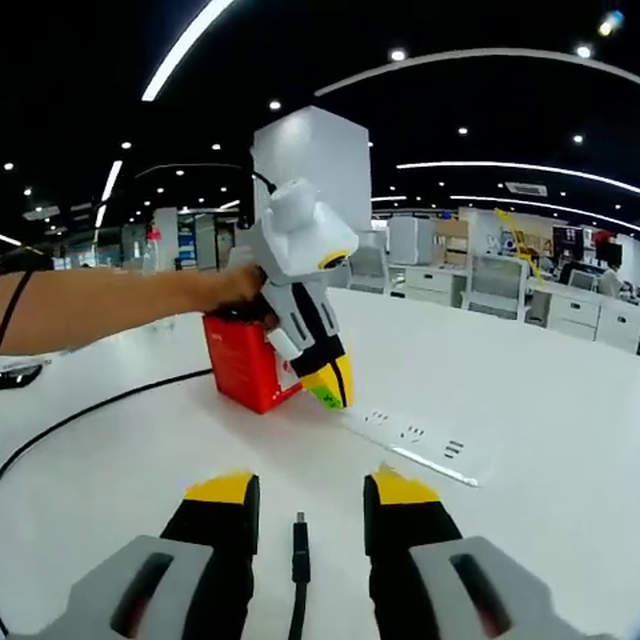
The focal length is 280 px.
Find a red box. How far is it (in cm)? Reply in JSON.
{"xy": [250, 374], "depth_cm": 27.4}
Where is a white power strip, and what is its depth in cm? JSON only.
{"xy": [455, 452], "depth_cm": 21.3}
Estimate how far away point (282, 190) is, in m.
0.20
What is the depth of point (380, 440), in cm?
24.2
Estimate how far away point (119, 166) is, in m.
3.02
